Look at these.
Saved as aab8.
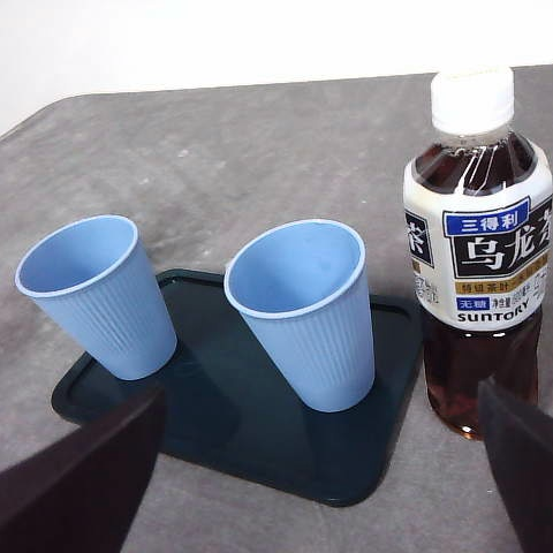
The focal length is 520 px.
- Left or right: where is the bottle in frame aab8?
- right
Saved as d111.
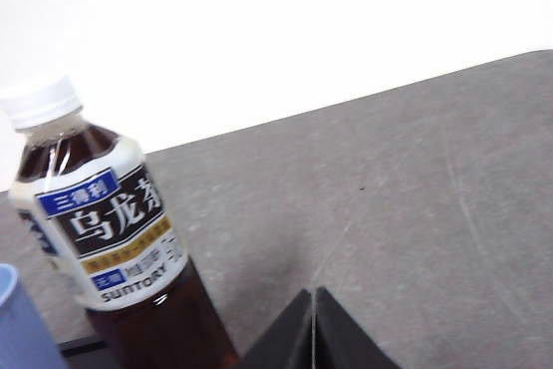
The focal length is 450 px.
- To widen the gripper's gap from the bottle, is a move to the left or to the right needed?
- right
